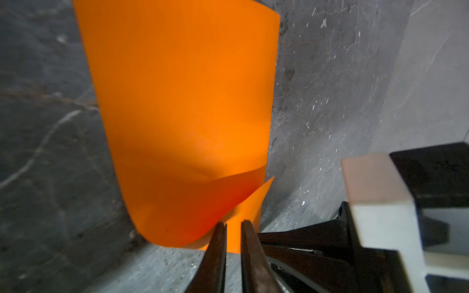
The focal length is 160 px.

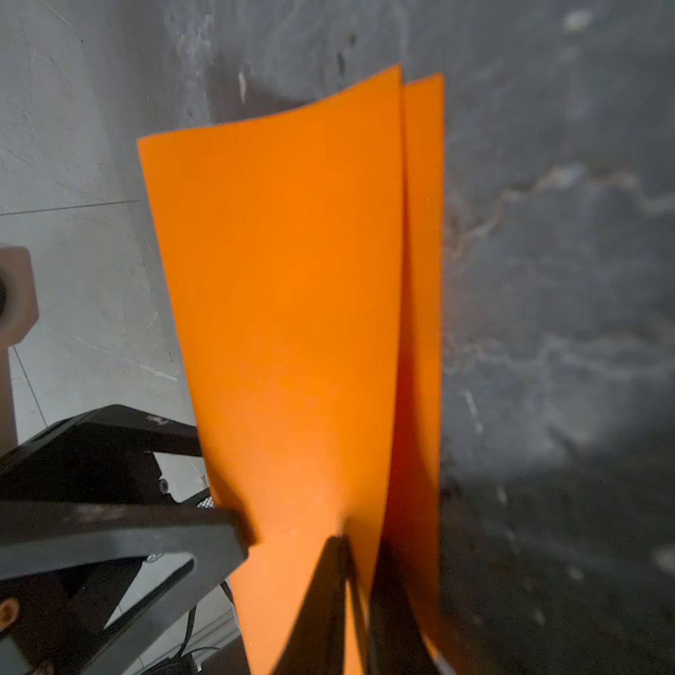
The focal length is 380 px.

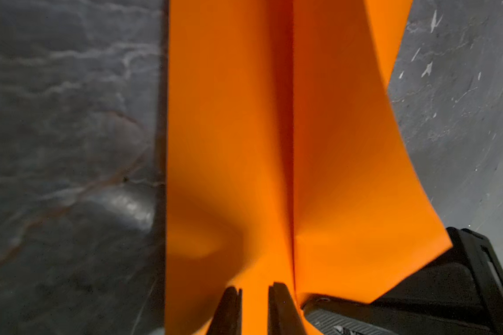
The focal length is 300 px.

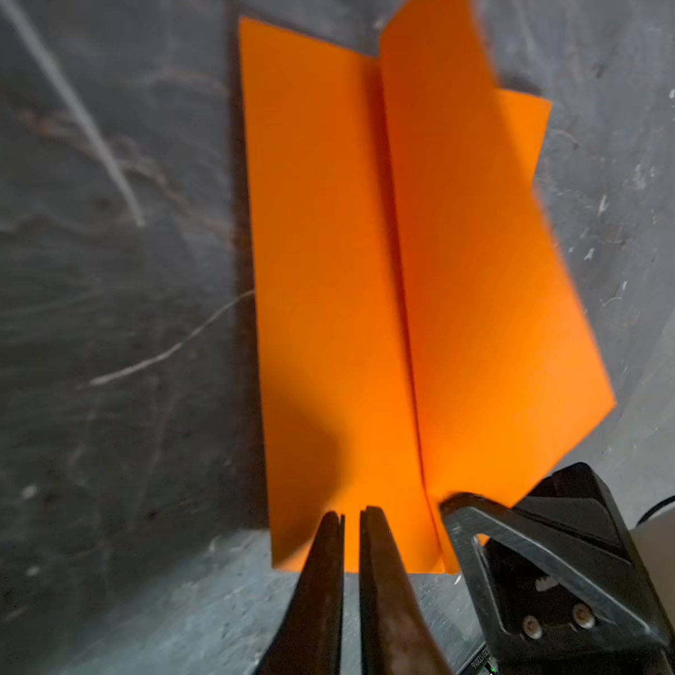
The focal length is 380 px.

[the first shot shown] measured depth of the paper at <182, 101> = 7.6cm.
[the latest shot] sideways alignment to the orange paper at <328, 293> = Left: 0.4cm.
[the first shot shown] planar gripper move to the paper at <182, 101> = Left: 2.3cm and up: 6.8cm.
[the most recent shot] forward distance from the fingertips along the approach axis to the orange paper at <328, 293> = 1.1cm.
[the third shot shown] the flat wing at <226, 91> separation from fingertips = 6.5cm.
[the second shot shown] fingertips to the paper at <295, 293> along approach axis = 1.2cm.
